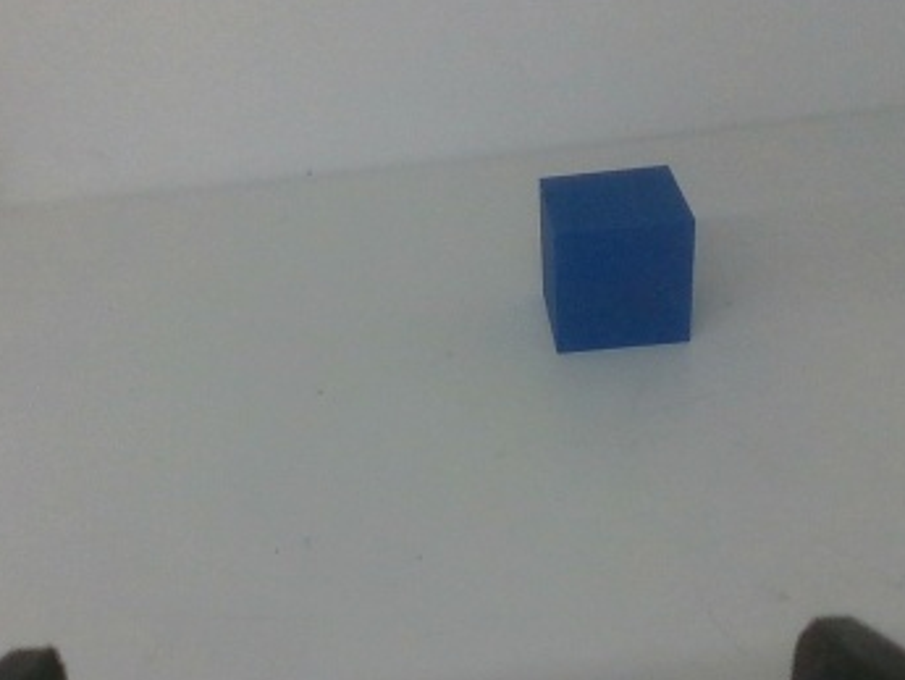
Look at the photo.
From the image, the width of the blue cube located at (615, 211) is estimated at 5.1 centimetres.
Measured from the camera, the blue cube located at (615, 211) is 42.7 centimetres away.
